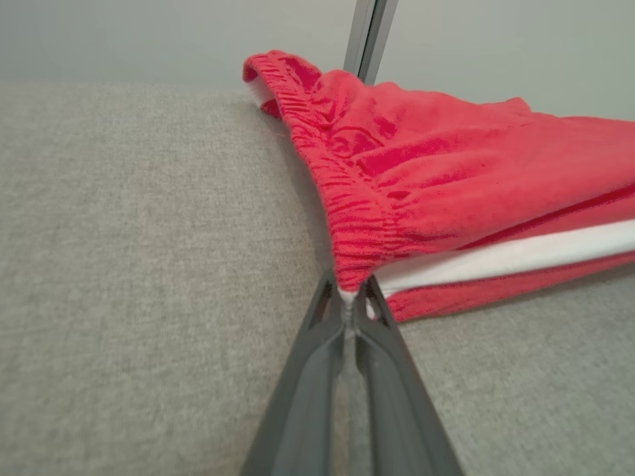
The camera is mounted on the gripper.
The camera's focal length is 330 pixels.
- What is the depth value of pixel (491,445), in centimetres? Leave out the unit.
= 9
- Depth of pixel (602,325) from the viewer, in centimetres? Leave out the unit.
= 13
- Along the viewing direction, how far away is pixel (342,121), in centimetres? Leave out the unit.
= 17
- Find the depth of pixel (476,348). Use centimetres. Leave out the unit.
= 11
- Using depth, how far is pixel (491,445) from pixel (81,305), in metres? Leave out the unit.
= 0.13
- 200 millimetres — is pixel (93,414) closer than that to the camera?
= Yes
